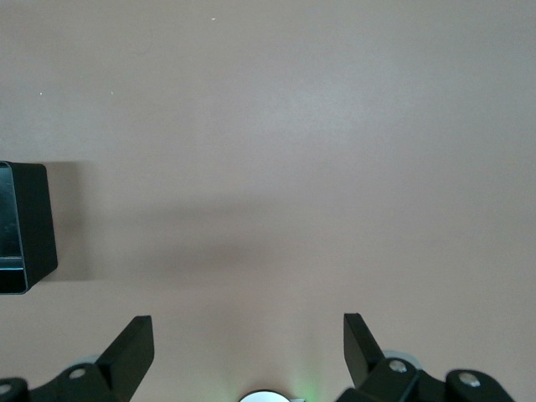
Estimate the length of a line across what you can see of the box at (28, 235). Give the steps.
True span: about 23.0 cm
Opposite edges: (28, 163), (28, 289)
Span in pixels = 289 - 163 = 126 px
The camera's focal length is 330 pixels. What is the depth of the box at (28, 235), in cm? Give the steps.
Depth = focal length * true span / span in pixels = 330 * 23.0 / 126 = 60.2 cm
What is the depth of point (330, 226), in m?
0.670
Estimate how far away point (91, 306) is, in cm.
70.1
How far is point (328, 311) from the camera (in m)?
0.700
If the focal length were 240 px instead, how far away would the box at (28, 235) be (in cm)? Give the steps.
Depth = focal length * true span / span in pixels = 240 * 23.0 / 126 = 43.8 cm
